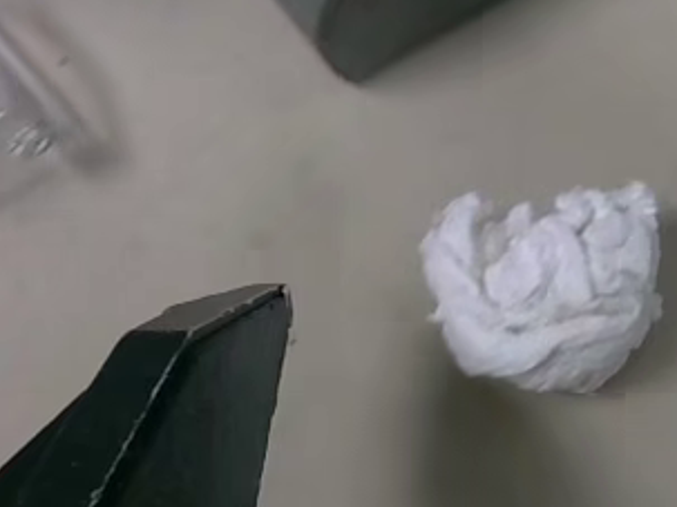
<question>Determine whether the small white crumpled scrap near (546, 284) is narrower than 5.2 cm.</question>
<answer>Yes.</answer>
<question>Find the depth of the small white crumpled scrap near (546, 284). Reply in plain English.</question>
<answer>The range from the camera to the small white crumpled scrap near (546, 284) is 121 mm.</answer>
